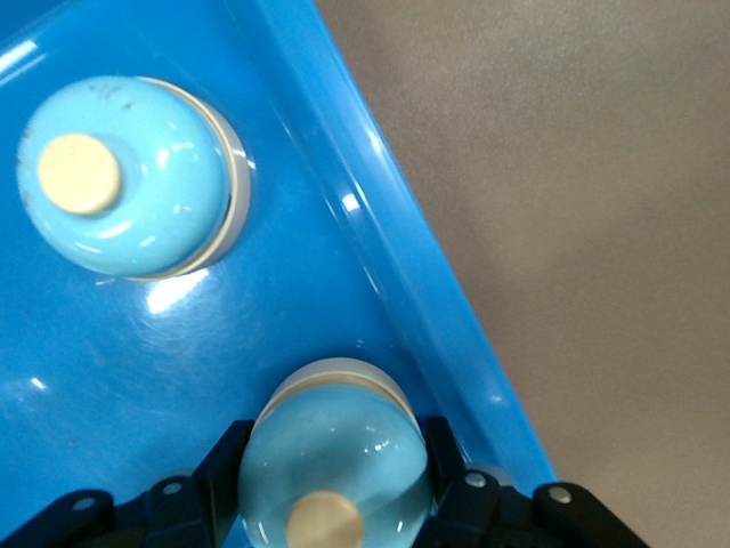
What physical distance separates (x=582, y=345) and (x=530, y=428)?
4.6 centimetres

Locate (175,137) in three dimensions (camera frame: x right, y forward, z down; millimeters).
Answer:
(-51, 116, -37)

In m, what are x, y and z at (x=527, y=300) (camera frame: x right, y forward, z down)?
(0.057, 0.157, 0.009)

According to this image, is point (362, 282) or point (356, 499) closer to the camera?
point (356, 499)

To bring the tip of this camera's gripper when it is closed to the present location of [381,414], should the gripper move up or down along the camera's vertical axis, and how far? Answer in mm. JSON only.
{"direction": "up", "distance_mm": 21}

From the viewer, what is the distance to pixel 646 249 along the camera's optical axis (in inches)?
5.99

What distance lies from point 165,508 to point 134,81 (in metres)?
0.108

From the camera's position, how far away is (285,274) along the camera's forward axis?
0.154 meters

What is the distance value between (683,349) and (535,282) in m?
0.059

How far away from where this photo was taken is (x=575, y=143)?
14.9 centimetres

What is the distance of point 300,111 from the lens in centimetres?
12.9

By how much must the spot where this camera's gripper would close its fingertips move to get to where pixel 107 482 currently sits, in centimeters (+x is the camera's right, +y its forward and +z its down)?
(-8.8, 0.2, 1.9)

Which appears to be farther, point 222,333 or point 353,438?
point 222,333

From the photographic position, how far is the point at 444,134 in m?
0.150

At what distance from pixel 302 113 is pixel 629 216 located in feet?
0.375

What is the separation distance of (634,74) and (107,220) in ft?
0.547

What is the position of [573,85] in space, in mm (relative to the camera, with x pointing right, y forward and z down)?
(69, 146, -64)

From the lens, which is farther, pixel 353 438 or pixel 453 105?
pixel 453 105

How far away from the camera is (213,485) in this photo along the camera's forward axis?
4.58 inches

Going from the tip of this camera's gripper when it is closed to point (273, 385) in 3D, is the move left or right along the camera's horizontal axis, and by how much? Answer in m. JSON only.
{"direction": "left", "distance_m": 0.023}

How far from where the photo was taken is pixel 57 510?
10.2 centimetres

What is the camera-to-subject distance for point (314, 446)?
4.56 inches

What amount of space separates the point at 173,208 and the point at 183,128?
2.2 centimetres

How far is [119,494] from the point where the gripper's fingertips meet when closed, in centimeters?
8.7

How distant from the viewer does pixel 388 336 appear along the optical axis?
154mm
